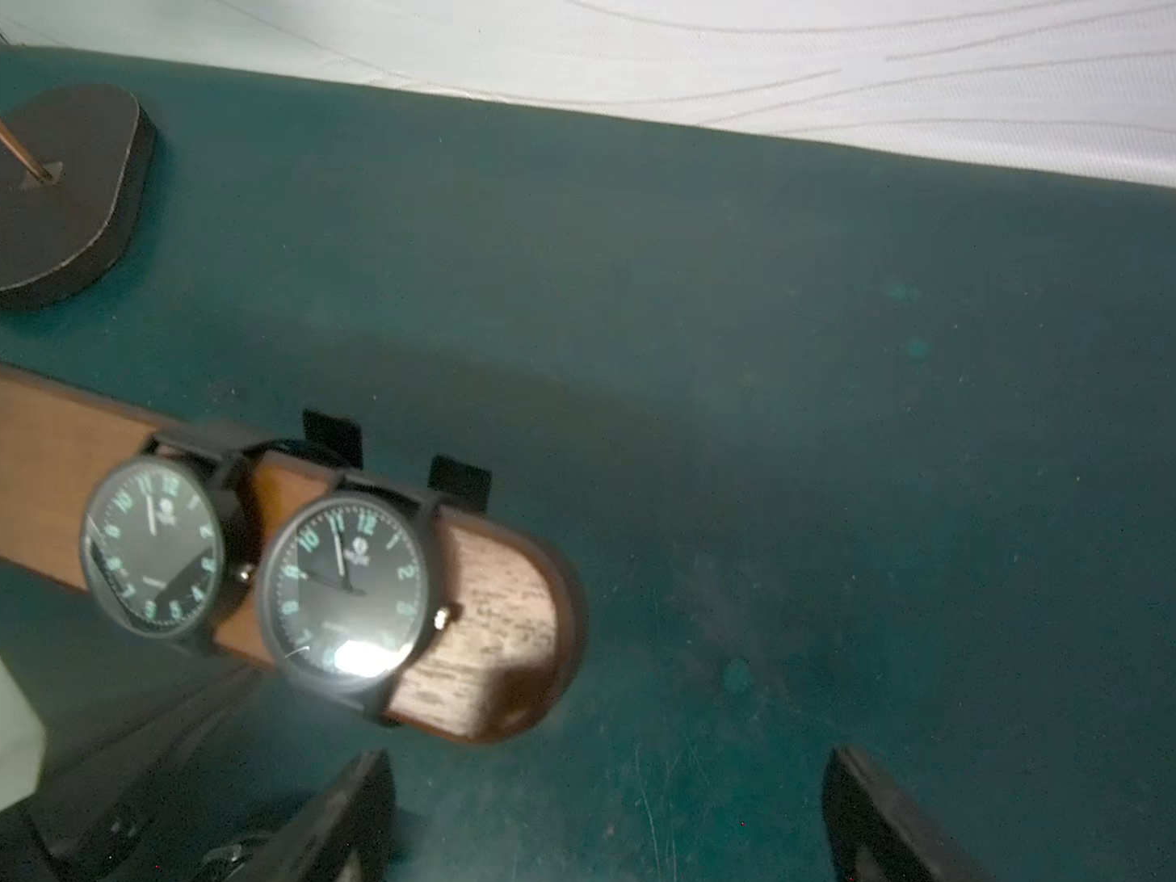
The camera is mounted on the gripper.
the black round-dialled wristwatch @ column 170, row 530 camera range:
12.4 centimetres
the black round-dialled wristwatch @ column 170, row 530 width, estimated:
4.1 centimetres
